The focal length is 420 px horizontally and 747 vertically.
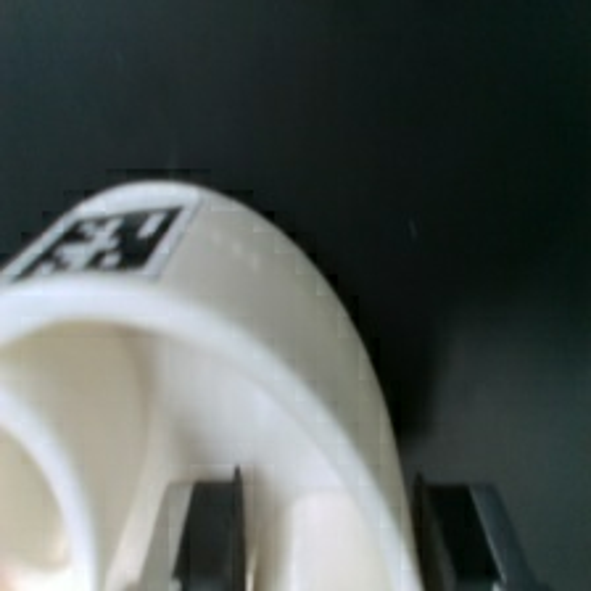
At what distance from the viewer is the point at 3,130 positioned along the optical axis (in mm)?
84

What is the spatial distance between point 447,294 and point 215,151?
5.1 cm

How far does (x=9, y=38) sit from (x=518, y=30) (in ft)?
0.318

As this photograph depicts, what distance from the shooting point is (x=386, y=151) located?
0.083 meters

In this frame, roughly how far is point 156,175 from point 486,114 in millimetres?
66

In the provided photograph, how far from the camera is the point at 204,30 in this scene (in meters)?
0.079

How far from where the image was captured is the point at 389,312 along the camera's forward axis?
0.294 ft

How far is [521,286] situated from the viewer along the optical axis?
88 mm

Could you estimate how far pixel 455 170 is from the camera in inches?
3.27

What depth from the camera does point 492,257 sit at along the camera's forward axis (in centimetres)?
8.7

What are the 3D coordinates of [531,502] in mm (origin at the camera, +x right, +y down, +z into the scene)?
(54, 28, 98)

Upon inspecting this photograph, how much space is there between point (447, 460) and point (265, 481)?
0.043 meters

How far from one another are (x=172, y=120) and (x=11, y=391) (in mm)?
38

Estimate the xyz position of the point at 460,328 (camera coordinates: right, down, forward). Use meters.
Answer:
(0.035, 0.005, 0.090)

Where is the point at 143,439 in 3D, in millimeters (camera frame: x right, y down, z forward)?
(-31, 17, 83)

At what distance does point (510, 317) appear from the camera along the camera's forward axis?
89 mm

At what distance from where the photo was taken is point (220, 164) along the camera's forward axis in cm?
8.4

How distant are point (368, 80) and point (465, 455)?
0.174 feet
